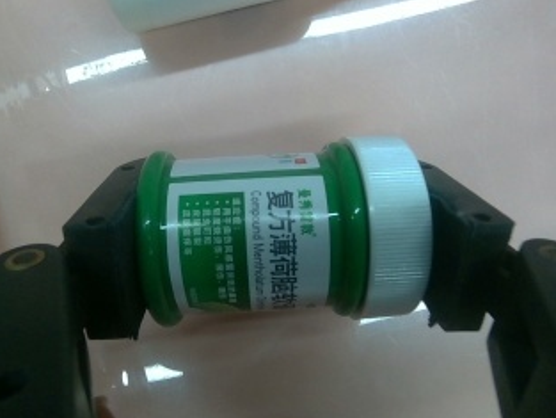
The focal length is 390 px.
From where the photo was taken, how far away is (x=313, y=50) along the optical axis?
0.353ft

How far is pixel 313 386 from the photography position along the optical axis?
0.113m

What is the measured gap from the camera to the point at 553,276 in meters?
0.060

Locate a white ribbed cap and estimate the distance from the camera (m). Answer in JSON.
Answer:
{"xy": [393, 237], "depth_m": 0.068}

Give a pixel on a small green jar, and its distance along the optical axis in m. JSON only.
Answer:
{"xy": [281, 237], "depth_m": 0.074}

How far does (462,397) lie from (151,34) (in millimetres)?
138

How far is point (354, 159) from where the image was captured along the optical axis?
0.252 ft

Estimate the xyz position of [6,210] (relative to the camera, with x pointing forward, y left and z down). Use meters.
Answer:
(0.103, 0.076, 0.000)

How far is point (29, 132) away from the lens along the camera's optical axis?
103 millimetres

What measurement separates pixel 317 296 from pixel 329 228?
0.051 ft

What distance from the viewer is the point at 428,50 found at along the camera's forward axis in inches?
4.34

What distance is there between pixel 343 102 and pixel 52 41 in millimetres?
82

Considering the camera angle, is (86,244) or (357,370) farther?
(357,370)

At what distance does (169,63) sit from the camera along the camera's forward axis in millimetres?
105

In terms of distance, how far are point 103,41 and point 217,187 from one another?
63mm

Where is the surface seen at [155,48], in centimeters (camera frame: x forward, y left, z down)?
(10.4, 3.4, -4.4)

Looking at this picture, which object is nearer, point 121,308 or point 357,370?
point 121,308

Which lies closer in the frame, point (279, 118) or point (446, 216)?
point (446, 216)

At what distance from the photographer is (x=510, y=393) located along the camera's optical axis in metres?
0.064
